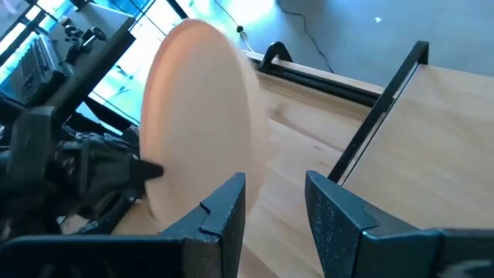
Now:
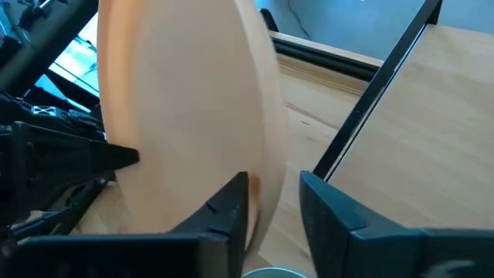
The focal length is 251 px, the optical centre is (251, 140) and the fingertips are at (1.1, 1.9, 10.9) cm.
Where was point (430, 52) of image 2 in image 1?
[422, 90]
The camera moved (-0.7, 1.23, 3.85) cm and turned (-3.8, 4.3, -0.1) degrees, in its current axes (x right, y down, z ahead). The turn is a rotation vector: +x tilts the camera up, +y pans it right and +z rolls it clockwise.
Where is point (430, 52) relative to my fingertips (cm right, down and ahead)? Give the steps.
Same point in image 1: (422, 90)
Lens distortion: small
With the camera's turn undone = (422, 90) rotated by (3.8, -4.3, 0.1) degrees = (398, 75)
Parallax in x = 398 - 430 = -32 px
Pixels from centre = 398 - 251 = 147 px
Depth = (focal length × move right - pixels from centre × move ahead) / parallax = (251 × (-0.7) - 147 × 3.85) / (-32) = (-175.7 - 565.95) / (-32) = -741.65 / (-32) = 23.2 cm
Right of the camera ≈ 16.8 cm
Down from the camera ≈ -8.2 cm
From the fingertips = (right, down, depth) - fingertips = (16.8, -8.2, 23.2) - (1.1, 1.9, 10.9) = (15.7, -10.1, 12.3) cm
Is that point where the fingertips would close? no
